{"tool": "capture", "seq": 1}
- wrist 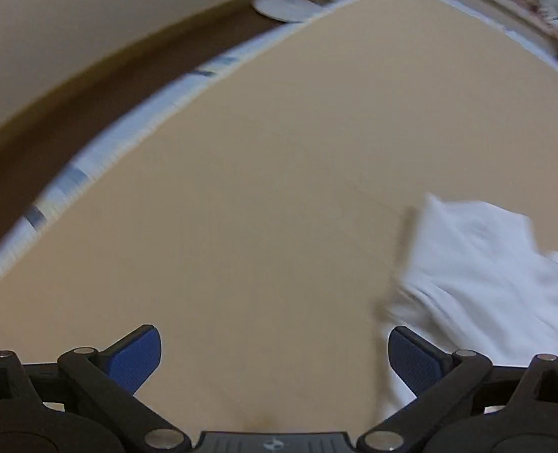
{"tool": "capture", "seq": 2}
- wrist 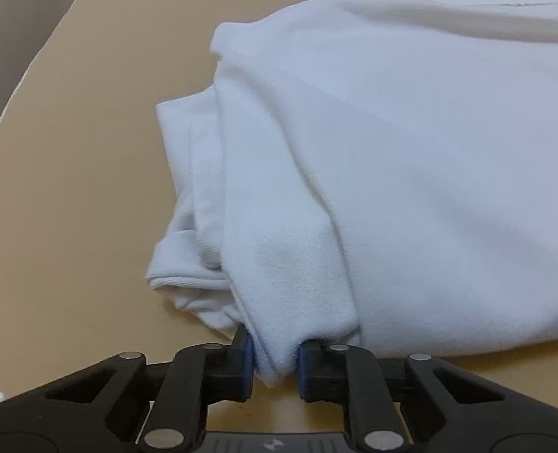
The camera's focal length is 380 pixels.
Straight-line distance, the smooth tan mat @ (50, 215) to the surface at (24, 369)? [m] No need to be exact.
0.14 metres
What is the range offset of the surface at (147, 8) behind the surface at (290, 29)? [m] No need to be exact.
0.21 metres
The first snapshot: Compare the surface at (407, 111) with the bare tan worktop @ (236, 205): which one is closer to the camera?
the bare tan worktop @ (236, 205)
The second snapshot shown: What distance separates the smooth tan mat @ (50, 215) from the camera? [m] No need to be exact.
0.29 metres
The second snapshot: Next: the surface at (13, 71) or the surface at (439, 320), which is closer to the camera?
the surface at (439, 320)
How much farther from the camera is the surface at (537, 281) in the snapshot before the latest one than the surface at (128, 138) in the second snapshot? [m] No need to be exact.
0.06 metres
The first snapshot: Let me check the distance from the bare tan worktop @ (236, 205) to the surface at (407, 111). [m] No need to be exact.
0.29 metres
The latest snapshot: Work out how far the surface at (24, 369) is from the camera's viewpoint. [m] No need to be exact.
0.23 metres
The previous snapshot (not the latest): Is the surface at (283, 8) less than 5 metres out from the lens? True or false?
true
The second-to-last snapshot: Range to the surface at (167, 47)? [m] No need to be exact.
1.58 metres
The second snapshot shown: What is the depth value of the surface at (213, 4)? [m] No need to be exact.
0.39 metres
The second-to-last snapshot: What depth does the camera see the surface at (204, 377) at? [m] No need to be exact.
0.25 metres
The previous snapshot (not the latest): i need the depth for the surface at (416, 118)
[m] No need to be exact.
0.48 metres
